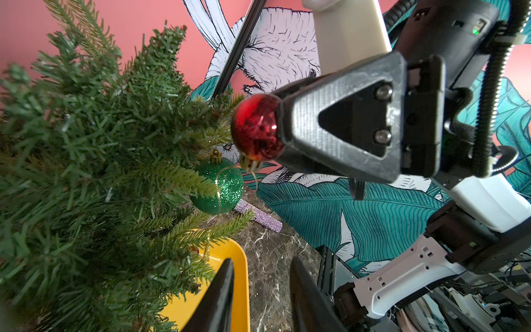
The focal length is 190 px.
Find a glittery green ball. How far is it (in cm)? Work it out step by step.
Location: (222, 172)
Edges: (212, 214), (225, 158)
Size in the image = √((225 - 212)² + (214 - 158)²) = 57 px
Actual size ≈ 5.5 cm
Distance = focal length · actual size / size in the image = 190 · 5.5 / 57 = 18.3 cm
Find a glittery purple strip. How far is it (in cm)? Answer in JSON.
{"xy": [264, 219], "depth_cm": 64.2}
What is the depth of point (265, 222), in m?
0.64
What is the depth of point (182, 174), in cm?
13.4
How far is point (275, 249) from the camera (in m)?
0.60
